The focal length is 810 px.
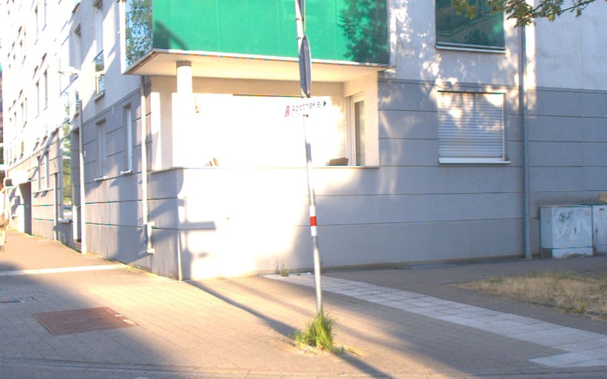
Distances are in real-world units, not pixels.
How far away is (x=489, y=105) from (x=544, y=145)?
1.52 metres

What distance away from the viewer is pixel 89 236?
68.9 ft

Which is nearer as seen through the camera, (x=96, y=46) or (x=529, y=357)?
(x=529, y=357)

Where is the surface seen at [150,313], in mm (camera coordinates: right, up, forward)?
(-1883, -1459, 9844)

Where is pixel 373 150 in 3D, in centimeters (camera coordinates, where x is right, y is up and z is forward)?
(131, 71, 1528)

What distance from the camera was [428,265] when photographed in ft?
48.9

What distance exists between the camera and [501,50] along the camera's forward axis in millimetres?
16329

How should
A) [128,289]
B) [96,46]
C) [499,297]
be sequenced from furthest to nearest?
1. [96,46]
2. [128,289]
3. [499,297]

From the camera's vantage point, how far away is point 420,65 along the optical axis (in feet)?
50.6

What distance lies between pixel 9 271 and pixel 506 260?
9750 millimetres

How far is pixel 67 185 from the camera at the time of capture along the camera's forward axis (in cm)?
2574

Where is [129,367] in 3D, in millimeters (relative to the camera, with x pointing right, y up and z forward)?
(-1556, -1523, 7177)

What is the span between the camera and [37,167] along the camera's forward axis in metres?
32.6

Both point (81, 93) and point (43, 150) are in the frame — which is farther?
point (43, 150)

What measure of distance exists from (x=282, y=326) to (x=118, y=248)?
31.7ft

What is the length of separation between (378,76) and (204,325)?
734cm

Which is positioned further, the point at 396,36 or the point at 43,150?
the point at 43,150

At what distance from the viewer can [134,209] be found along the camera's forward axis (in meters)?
16.3

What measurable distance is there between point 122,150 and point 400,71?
625cm

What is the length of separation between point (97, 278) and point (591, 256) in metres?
9.76

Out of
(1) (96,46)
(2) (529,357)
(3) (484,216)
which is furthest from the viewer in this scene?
(1) (96,46)

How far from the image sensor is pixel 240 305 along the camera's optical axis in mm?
10334

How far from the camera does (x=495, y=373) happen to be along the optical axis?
6.82 m
